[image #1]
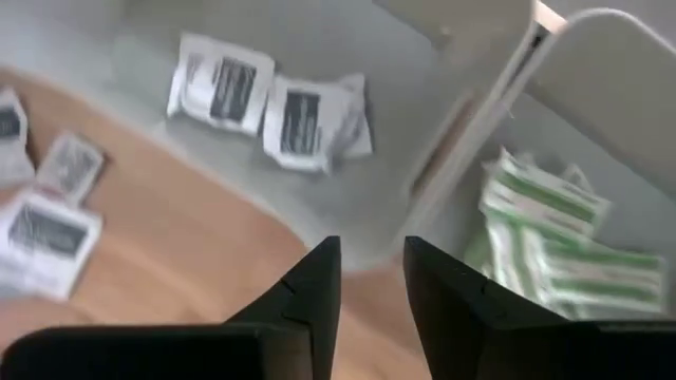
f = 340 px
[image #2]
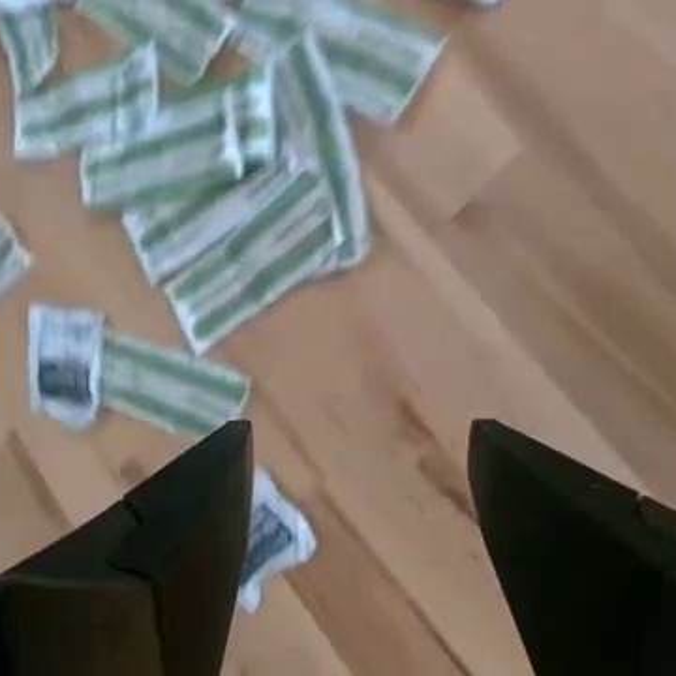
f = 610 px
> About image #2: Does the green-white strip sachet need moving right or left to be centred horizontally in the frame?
right
